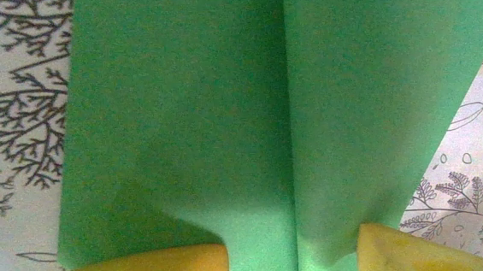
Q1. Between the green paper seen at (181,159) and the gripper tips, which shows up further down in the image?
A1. In the image, the gripper tips appear further down.

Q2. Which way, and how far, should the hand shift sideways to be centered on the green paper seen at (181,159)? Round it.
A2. Close to 1 in to the left.

